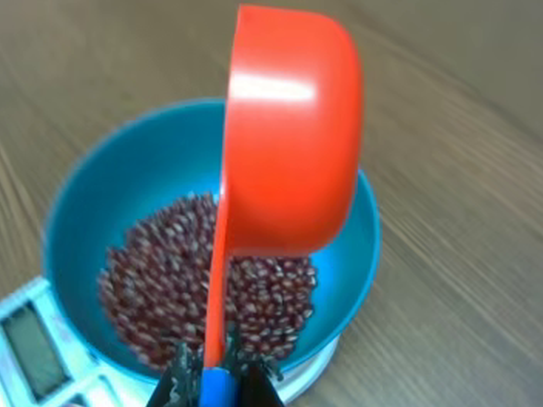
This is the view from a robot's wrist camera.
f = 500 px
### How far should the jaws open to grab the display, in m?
0.023

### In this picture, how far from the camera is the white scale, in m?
0.283

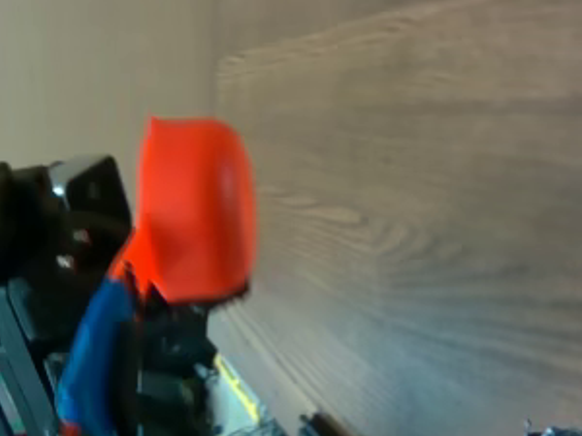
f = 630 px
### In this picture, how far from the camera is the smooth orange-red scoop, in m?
0.196

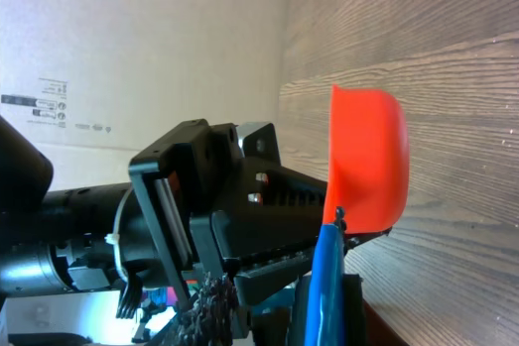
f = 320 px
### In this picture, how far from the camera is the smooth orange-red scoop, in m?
0.117

